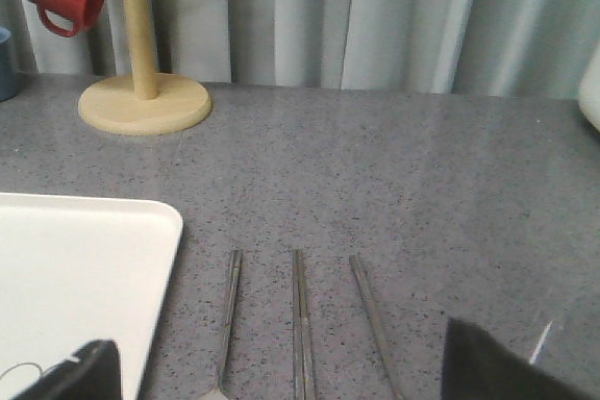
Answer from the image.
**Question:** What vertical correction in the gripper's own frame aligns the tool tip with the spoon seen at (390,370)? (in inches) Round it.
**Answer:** Down by 5 inches.

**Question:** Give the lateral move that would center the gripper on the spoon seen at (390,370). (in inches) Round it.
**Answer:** Right by 3 inches.

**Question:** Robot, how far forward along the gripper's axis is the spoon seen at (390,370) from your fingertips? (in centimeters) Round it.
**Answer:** Approximately 17 centimeters.

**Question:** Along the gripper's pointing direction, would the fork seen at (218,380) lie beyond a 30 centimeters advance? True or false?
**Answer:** False.

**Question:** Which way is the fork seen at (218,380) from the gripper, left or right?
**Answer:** Left.

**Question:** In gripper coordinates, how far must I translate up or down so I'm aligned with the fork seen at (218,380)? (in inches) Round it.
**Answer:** Down by 5 inches.

